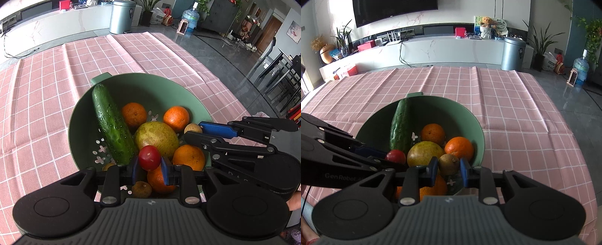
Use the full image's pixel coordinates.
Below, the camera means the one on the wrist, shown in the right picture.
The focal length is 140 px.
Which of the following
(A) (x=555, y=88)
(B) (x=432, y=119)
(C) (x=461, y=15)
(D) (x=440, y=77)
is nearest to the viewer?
(B) (x=432, y=119)

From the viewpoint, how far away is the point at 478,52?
1478 millimetres

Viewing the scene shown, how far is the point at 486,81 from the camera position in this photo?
0.443 m

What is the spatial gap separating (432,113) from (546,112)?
0.314 meters

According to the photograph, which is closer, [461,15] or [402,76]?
[402,76]

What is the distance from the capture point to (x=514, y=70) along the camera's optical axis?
0.499m

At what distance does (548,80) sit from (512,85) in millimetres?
1420

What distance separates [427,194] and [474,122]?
11.9cm

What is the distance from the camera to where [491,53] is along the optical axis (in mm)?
1463

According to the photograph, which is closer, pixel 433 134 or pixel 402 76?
pixel 433 134

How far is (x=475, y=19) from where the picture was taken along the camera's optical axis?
1.352 metres

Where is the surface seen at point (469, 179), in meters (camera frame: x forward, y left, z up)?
(0.092, -0.014, -0.036)

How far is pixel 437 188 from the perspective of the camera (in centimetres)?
14.3

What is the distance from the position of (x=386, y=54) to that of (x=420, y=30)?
1.830ft

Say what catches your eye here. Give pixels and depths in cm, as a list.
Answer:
- metal bin (512, 54): 121.5 cm
- tablecloth (517, 105): 35.2 cm
- green colander bowl (462, 113): 22.6 cm
- red cherry tomato (395, 156): 16.6 cm
- cucumber (400, 128): 21.3 cm
- small brown fruit (449, 163): 13.2 cm

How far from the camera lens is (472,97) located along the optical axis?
380 millimetres

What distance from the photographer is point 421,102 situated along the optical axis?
253 millimetres

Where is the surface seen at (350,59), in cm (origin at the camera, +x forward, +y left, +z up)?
(153.1, 149.1, 101.4)
